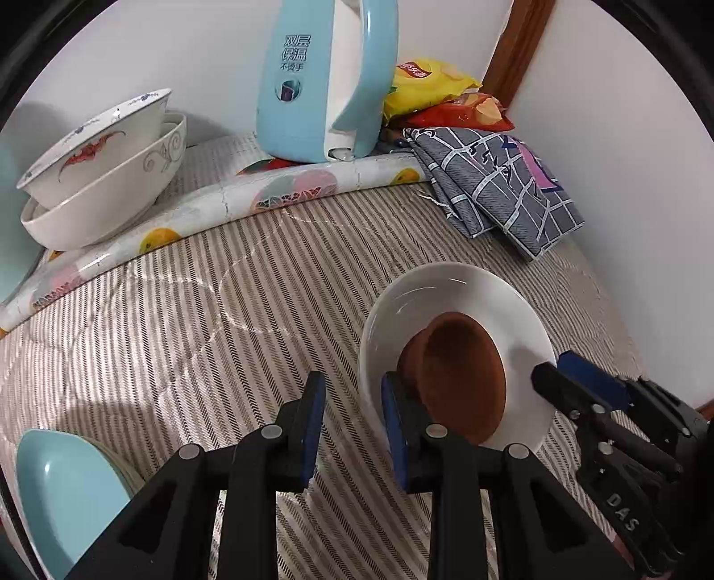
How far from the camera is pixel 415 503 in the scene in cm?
13.7

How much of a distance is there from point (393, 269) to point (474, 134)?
8.42 inches

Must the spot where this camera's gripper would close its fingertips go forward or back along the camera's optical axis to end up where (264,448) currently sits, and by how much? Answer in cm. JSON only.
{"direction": "back", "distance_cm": 6.2}

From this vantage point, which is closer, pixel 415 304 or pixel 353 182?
pixel 415 304

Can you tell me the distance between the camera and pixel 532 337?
0.477 ft

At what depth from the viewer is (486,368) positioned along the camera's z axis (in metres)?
0.14

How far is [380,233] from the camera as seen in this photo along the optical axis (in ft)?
0.78

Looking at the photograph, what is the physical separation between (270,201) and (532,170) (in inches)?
14.12

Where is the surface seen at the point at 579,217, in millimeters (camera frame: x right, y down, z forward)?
(353, -144, 298)

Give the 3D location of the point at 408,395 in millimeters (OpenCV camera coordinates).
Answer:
(21, 33, 100)

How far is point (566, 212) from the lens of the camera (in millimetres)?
301

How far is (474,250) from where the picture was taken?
0.834 feet

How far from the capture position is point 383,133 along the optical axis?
12.10 inches

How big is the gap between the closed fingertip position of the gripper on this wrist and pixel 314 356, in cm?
4.8

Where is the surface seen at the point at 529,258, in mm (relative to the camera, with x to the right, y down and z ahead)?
(182, -54, 237)

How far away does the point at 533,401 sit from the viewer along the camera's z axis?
5.17 inches

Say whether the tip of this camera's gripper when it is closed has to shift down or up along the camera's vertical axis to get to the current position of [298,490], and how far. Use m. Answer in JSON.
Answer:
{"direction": "down", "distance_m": 0.017}

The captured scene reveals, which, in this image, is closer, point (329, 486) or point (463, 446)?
point (463, 446)

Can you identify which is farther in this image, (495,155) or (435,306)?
(495,155)

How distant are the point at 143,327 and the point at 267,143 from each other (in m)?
0.22

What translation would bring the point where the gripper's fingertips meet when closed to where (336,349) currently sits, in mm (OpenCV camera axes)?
(-10, -9, 47)

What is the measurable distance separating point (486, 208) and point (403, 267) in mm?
109

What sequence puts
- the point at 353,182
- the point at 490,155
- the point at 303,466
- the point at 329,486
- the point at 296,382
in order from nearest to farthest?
the point at 303,466, the point at 329,486, the point at 296,382, the point at 353,182, the point at 490,155

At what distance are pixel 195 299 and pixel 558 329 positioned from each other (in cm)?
33.7

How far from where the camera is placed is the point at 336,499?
0.13 meters

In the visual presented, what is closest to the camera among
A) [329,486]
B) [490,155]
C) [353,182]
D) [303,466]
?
[303,466]

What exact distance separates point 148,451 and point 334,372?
0.444ft
